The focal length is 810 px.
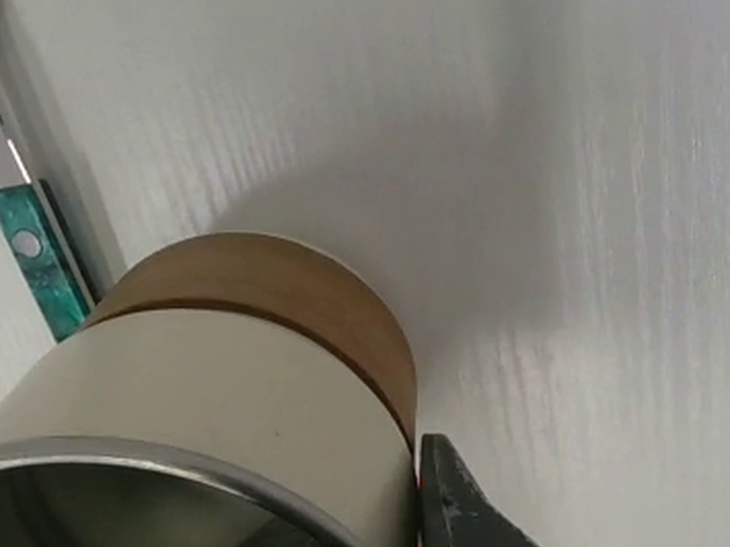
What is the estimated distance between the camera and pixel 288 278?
13.3cm

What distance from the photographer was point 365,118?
15.8 cm

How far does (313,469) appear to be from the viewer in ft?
0.326

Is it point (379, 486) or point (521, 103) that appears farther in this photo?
point (521, 103)

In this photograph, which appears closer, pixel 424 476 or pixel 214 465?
pixel 214 465

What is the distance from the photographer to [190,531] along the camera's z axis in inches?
6.29

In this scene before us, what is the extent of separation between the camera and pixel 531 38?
0.143 metres

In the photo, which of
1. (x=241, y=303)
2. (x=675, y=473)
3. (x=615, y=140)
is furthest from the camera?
(x=675, y=473)

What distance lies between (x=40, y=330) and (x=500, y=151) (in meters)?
0.124

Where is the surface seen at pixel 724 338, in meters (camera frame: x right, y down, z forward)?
(0.070, 0.013, 0.152)

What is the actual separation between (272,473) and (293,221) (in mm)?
84

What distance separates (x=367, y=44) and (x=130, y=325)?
0.070m

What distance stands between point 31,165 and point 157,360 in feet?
0.320

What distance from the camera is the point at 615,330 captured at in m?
0.158

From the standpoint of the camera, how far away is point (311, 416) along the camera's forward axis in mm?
107

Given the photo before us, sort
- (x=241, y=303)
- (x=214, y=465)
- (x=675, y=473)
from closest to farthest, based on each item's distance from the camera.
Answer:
1. (x=214, y=465)
2. (x=241, y=303)
3. (x=675, y=473)

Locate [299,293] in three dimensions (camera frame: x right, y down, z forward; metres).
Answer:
(-0.010, 0.003, 0.130)

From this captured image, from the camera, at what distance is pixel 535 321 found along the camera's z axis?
16.3 cm

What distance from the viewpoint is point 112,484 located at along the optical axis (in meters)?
0.151

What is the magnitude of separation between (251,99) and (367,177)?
2.7 cm

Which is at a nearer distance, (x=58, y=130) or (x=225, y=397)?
(x=225, y=397)

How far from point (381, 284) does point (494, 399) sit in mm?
35

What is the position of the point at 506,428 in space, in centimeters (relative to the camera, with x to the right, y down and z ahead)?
(3.1, 3.4, 17.4)
